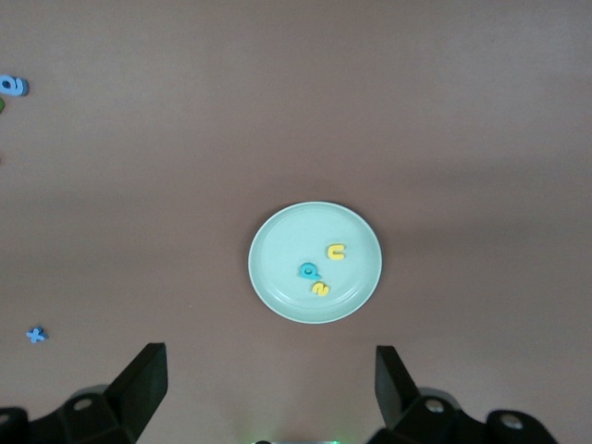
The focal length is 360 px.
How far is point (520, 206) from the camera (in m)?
0.53
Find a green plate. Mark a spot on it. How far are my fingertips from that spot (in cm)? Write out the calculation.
Where the fingertips would meet: pixel (274, 353), depth ≈ 16.4 cm
Green plate: pixel (311, 284), depth ≈ 56.7 cm
Ahead = object depth - fingertip depth = 56.7 - 16.4 = 40.3 cm
Right of the fingertips ≈ 3.1 cm
Down from the fingertips ≈ 3.7 cm
Total distance = √(ahead² + right² + down²) = √(40.3² + 3.1² + 3.7²) = 40.6 cm
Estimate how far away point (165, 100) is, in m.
0.49
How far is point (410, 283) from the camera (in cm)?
56.9
